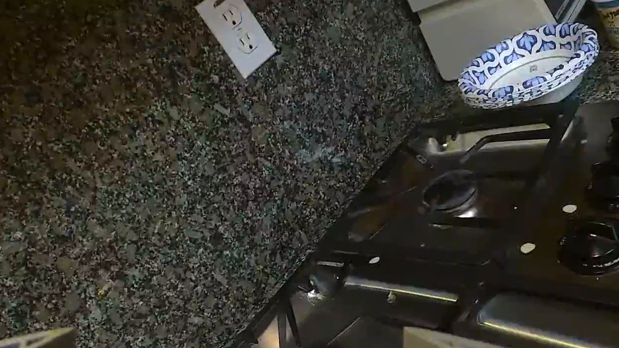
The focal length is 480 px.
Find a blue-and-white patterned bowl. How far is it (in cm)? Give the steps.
Pixel: (508, 65)
Endpoints: (458, 81), (597, 54)
Span in pixels = sqrt((597 - 458)^2 + (81 - 54)^2) = 142 px
Real span ≈ 17.5 cm
Depth = focal length * real span / span in pixels = 480 * 17.5 / 142 = 59.2 cm
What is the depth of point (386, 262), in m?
0.52
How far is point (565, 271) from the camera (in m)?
0.39
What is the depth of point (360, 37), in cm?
74.7
